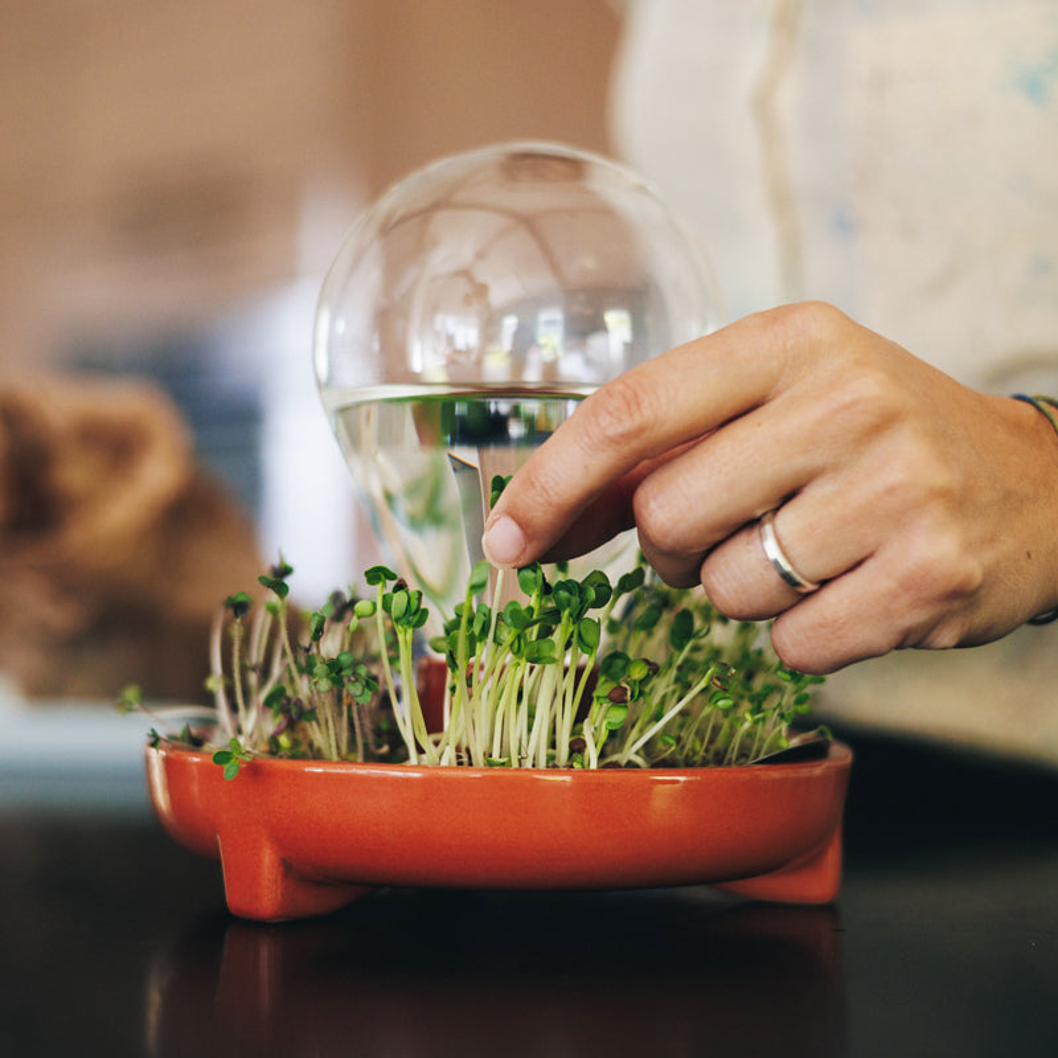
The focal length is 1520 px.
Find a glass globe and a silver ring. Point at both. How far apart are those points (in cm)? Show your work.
Glass globe: at (488, 333), depth ≈ 39.4 cm
Silver ring: at (782, 558), depth ≈ 36.6 cm
Difference in the image plane ≈ 9.2 cm
Depth difference = 39.4 − 36.6 = 2.8 cm
Total distance = √(difference in the image plane² + depth difference²) = √(9.2² + 2.8²) = 9.6 cm
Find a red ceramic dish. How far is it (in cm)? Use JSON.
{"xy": [501, 828], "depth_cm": 34.6}
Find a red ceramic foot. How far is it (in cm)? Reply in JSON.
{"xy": [274, 881], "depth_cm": 37.5}
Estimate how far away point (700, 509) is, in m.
0.359
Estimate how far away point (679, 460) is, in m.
0.361
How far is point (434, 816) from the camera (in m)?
0.347
